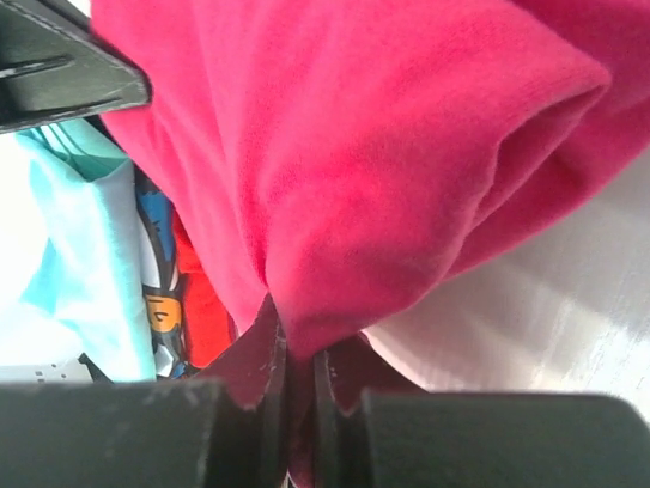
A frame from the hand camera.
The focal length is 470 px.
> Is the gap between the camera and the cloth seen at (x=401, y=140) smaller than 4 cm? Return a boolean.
false
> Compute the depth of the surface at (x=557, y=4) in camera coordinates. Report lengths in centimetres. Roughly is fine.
about 10 cm
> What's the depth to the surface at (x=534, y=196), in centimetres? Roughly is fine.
about 12 cm
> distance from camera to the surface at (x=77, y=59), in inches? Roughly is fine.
about 8 in
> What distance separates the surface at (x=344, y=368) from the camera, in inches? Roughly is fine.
about 3 in
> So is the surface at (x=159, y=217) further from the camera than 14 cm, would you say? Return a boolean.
true
